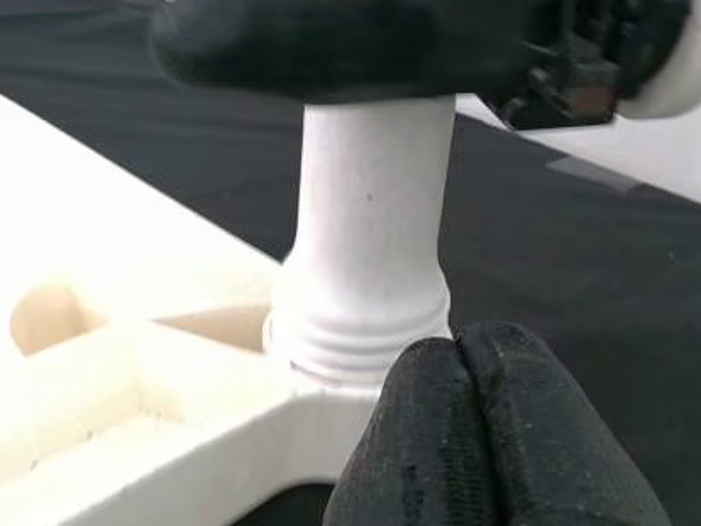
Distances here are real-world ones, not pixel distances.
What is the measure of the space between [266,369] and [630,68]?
121 millimetres

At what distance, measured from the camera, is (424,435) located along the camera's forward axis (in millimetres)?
68

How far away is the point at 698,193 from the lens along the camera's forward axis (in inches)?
19.47

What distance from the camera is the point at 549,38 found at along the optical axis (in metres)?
0.13

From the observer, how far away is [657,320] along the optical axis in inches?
12.82

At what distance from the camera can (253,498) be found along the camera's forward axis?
0.629 ft

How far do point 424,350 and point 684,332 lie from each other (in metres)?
0.28

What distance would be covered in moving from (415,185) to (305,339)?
0.172ft

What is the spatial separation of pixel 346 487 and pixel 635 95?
0.400 ft

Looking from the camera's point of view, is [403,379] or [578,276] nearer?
[403,379]

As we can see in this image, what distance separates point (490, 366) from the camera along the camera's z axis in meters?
0.08

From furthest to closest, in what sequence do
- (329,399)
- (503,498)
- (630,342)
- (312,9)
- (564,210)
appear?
(564,210) → (630,342) → (329,399) → (312,9) → (503,498)

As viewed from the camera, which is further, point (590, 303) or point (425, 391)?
point (590, 303)

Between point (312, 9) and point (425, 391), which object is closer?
point (425, 391)

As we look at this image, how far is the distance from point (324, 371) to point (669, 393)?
0.17 metres

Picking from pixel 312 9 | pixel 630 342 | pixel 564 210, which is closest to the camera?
pixel 312 9

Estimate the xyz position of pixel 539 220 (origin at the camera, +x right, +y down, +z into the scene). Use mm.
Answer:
(117, -26, 421)

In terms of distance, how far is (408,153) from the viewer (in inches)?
6.68

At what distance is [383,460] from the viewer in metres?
0.07

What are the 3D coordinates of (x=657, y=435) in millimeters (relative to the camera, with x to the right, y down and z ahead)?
(117, 66, 251)

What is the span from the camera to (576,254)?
384 mm

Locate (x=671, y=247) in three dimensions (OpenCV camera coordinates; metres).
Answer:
(0.192, -0.009, 0.397)

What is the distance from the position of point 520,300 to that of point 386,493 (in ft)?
0.93
